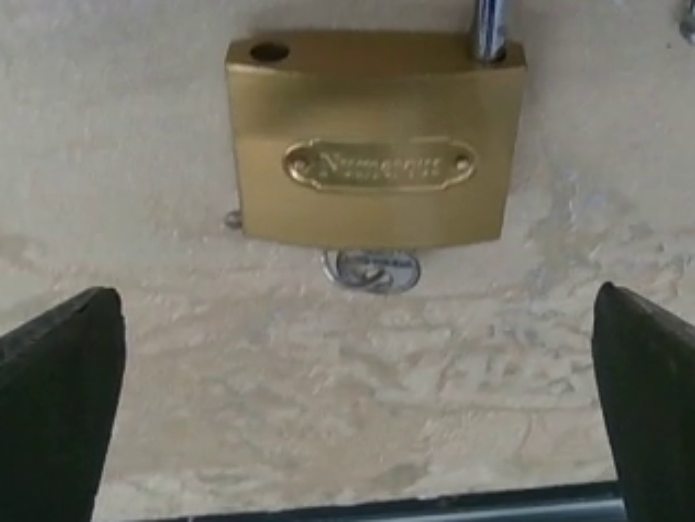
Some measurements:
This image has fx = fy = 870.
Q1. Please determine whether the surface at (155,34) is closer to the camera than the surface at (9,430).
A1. Nope.

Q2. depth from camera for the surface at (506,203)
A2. 0.198 meters.

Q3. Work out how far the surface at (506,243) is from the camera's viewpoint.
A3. 0.207 meters.

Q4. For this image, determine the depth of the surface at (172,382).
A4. 0.249 meters.

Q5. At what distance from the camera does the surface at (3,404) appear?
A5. 0.101 meters.

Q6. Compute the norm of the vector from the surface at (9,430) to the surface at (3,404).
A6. 0.004 meters.

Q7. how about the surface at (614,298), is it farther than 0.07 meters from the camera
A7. Yep.

